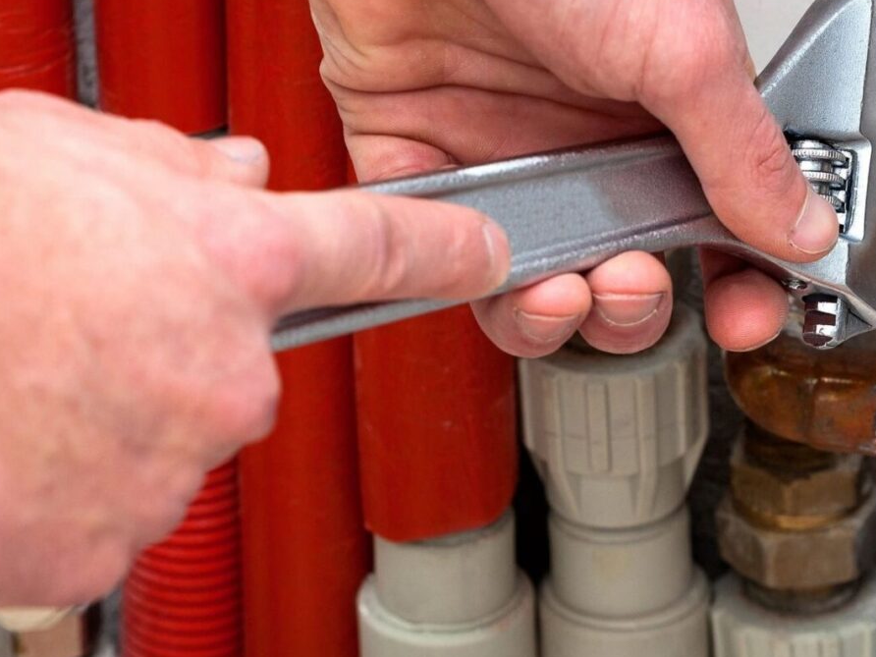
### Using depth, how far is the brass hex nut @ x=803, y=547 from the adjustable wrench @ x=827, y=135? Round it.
approx. 7 inches

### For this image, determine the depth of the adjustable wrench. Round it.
approx. 23 inches

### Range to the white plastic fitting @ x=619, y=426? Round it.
approx. 28 inches

